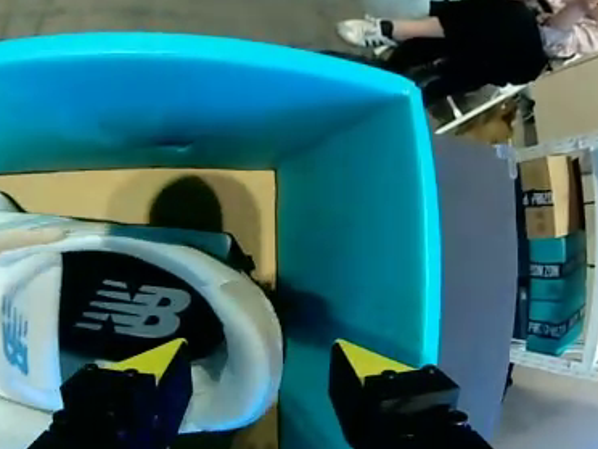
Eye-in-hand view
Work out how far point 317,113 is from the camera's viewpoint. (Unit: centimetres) 12.5 cm
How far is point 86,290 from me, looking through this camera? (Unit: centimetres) 13.8 cm
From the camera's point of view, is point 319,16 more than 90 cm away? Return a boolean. True
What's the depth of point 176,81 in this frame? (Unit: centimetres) 8.9 cm
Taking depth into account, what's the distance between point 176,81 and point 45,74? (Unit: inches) 1.6 in
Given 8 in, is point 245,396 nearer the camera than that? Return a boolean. True
